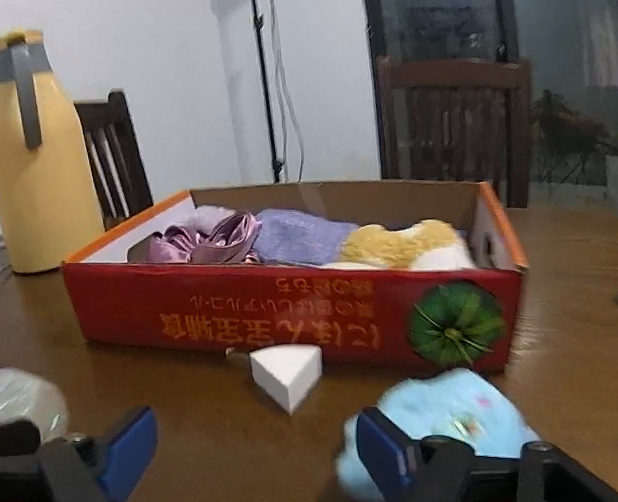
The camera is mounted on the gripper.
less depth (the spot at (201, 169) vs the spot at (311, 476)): The spot at (311, 476)
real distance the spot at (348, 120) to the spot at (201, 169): 0.63 meters
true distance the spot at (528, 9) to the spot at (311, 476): 2.07 meters
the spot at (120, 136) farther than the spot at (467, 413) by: 0.94 meters
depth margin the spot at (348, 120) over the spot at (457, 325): 1.61 meters
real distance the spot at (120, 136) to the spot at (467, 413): 1.15 meters
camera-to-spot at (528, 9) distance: 1.66 meters
